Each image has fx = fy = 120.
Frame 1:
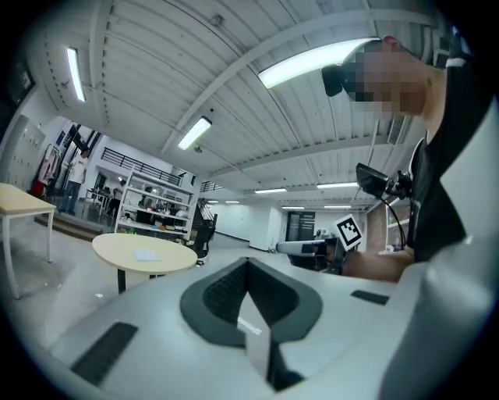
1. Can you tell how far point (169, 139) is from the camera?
2.29 m
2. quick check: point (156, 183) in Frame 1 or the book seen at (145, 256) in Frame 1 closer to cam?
The book seen at (145, 256) in Frame 1
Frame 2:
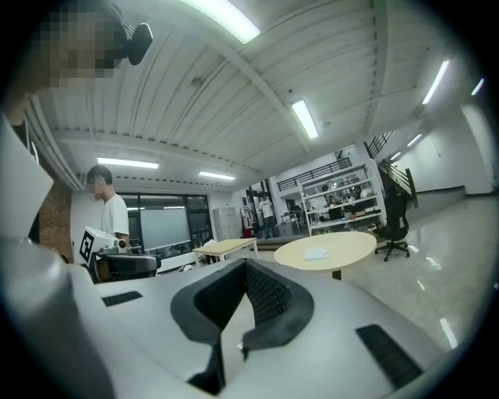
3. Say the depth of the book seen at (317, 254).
0.88 m
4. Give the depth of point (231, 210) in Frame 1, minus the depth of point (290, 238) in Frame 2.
2.69 m
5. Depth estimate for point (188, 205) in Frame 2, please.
4.43 m
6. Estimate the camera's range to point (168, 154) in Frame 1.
3.20 m
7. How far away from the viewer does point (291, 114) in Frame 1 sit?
1.60 m
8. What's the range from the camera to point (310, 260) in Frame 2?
0.80 m
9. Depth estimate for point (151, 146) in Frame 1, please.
2.79 m
